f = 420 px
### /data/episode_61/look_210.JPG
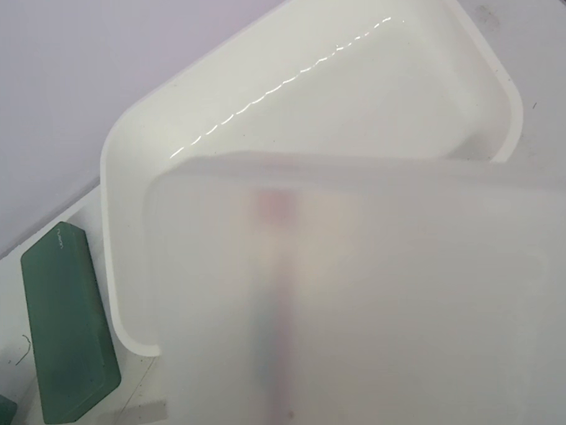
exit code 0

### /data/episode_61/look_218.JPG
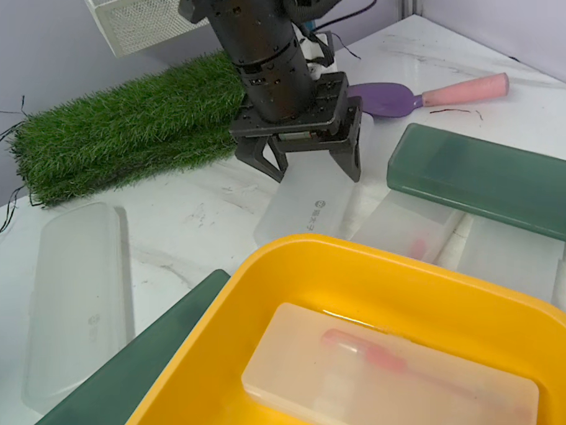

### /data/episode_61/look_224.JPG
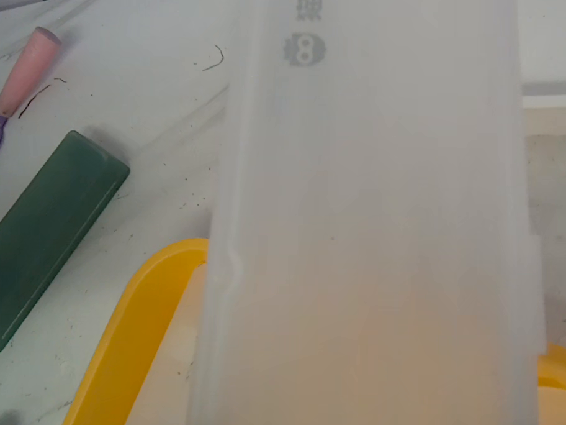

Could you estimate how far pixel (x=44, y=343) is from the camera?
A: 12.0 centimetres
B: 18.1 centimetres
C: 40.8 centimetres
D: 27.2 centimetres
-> C
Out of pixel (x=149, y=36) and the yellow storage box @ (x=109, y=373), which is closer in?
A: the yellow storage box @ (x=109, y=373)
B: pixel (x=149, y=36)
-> A
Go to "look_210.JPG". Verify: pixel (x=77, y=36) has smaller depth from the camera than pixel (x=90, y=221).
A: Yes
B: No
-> A
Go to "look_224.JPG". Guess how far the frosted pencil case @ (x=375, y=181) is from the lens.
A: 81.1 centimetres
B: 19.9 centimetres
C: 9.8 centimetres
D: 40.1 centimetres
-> C
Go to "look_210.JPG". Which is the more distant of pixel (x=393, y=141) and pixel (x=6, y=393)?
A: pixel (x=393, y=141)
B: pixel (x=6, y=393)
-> B
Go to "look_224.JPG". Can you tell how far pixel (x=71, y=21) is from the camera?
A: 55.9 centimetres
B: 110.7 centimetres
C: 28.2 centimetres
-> A
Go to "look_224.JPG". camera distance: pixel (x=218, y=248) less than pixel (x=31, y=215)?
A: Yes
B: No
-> A
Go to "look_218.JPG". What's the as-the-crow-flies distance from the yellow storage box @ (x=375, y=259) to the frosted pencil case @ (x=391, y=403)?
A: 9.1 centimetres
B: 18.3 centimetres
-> A
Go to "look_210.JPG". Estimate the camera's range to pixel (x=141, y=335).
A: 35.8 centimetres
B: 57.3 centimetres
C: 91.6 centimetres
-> A
